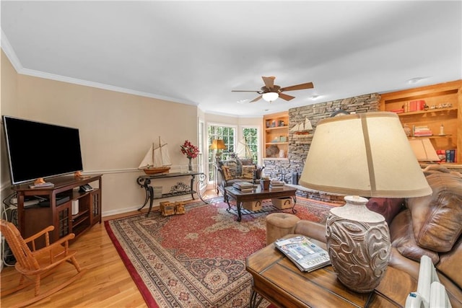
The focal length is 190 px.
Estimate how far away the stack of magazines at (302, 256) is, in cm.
117.0
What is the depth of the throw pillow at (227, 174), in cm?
446.7
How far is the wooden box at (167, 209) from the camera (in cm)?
350.0
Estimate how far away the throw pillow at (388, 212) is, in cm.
166.2
